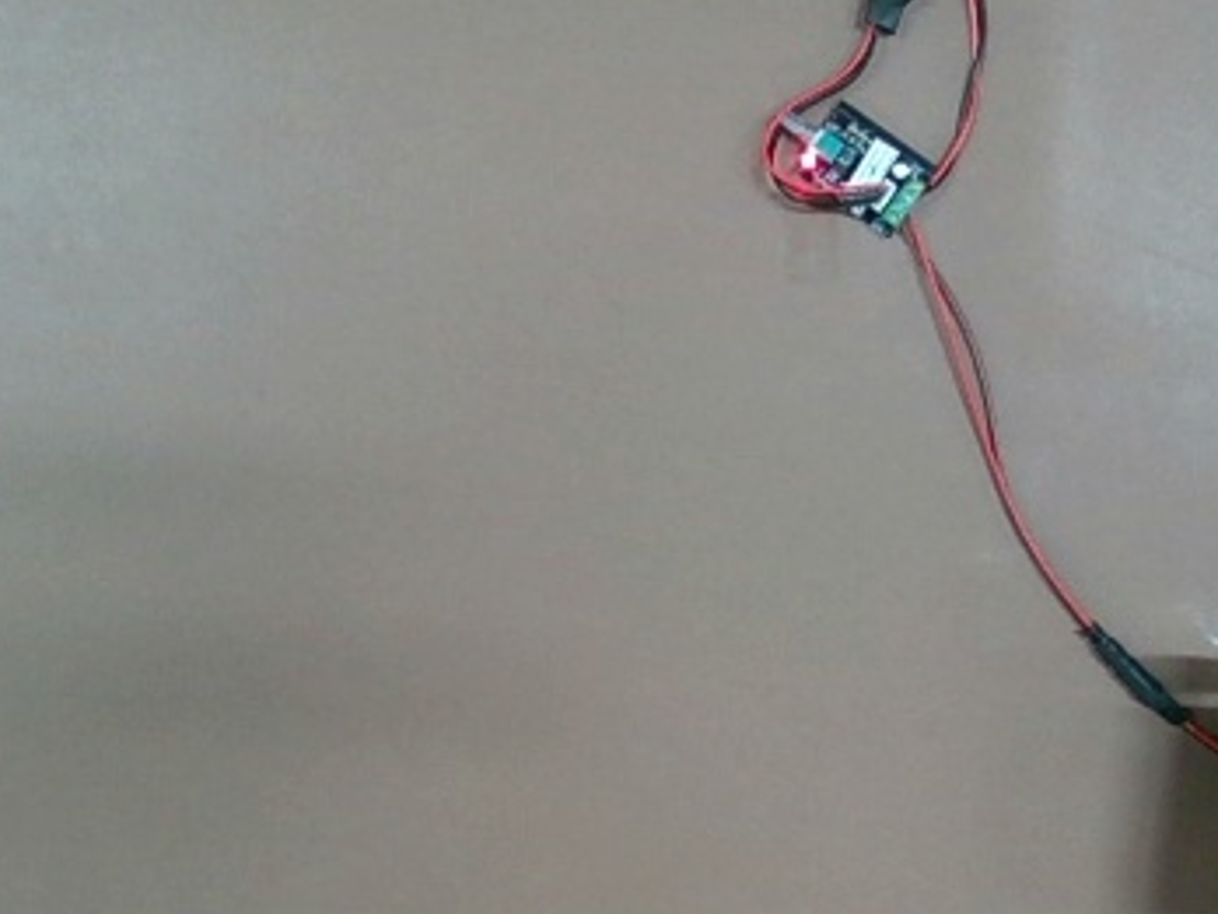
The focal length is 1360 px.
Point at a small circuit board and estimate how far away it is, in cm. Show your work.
Position in the image: (855, 155)
Edges: (816, 134), (915, 205)
Span in the image = √((915 - 816)² + (205 - 134)²) = 122 px
Physical span ≈ 5.0 cm
Depth = focal length × physical span / span in the image = 1360 × 5.0 / 122 = 55.7 cm
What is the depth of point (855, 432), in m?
0.574
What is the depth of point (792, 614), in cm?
58.3
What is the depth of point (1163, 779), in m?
0.597
